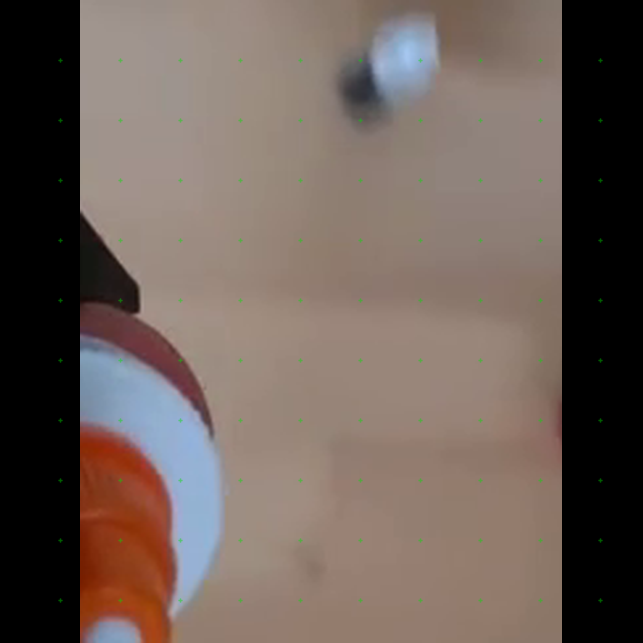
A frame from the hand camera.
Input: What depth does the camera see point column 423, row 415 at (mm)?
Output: 314 mm
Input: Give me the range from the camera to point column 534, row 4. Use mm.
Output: 343 mm
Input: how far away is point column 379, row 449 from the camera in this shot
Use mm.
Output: 306 mm
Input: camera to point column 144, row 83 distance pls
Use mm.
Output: 277 mm
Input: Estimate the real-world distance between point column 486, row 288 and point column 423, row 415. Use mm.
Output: 54 mm
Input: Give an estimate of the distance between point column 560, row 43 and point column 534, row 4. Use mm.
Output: 18 mm
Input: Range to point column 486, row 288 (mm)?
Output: 328 mm
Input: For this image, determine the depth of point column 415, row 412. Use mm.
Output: 313 mm
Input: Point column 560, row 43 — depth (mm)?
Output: 348 mm
